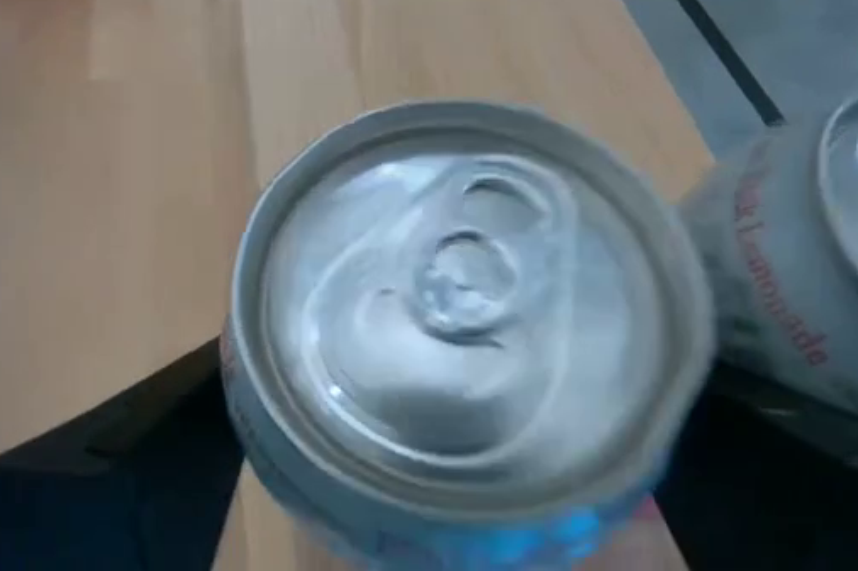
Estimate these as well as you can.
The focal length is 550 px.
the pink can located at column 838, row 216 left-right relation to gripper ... Right
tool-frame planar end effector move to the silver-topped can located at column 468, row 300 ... Right by 2 mm; up by 23 mm
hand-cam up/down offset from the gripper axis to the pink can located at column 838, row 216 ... Up by 34 mm
